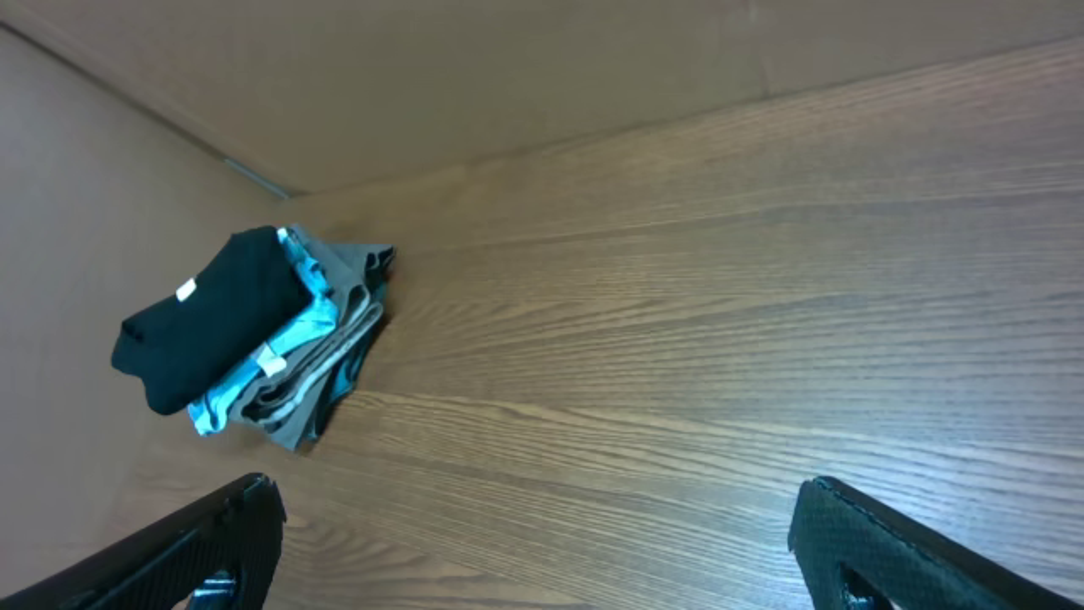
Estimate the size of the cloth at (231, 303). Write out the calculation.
Physical span: about 22.5 cm
Edge pixels: (139, 376), (287, 260)
Apparent span = sqrt((287 - 139)^2 + (376 - 260)^2) = 188 px
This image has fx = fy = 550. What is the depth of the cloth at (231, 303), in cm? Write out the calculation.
Distance = focal length * physical span / apparent span = 550 * 22.5 / 188 = 65.8 cm
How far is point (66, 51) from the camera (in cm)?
81.5
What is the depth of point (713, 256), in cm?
55.0
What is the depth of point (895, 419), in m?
0.41
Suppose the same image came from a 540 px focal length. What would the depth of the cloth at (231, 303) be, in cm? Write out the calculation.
Distance = focal length * physical span / apparent span = 540 * 22.5 / 188 = 64.6 cm
